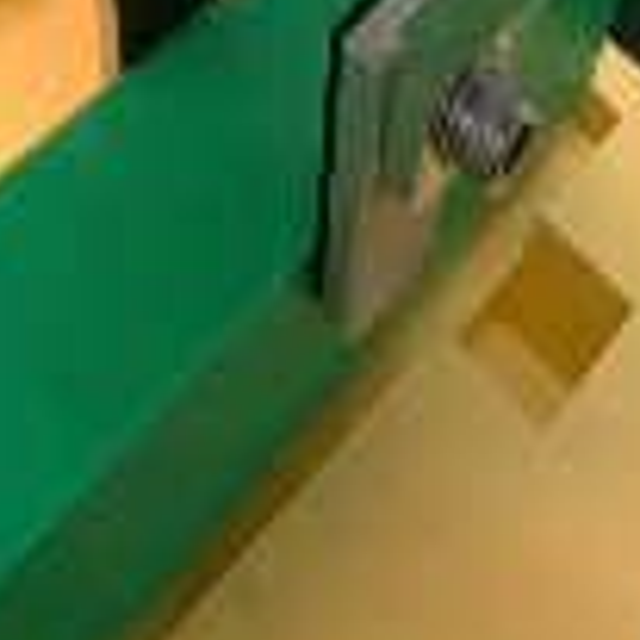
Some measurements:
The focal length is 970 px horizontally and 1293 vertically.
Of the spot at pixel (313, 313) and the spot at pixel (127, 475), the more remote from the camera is the spot at pixel (313, 313).
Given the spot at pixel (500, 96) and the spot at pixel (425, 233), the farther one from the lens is the spot at pixel (425, 233).
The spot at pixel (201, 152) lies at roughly 0.135 metres from the camera.
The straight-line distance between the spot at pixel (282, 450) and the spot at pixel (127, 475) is 0.060 metres.
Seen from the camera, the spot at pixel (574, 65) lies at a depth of 0.200 metres.
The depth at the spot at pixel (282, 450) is 0.172 metres.
